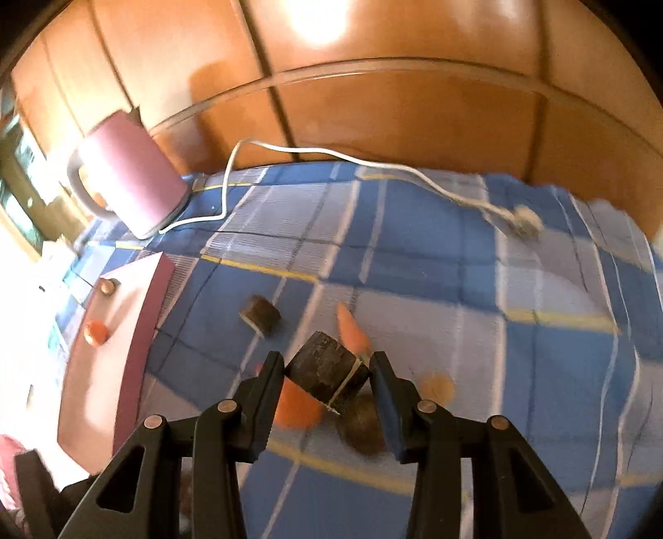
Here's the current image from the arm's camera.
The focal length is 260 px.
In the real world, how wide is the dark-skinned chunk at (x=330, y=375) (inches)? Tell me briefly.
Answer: Edge to edge, the dark-skinned chunk at (x=330, y=375) spans 1.2 in.
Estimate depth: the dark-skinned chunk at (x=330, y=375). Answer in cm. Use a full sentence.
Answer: The range from the camera to the dark-skinned chunk at (x=330, y=375) is 10.1 cm.
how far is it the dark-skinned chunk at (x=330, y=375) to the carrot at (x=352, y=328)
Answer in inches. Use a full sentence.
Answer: A straight line from the dark-skinned chunk at (x=330, y=375) to the carrot at (x=352, y=328) would be 3.8 in long.
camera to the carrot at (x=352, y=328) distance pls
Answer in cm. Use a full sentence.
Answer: The distance between the lens and the carrot at (x=352, y=328) is 19.7 cm.
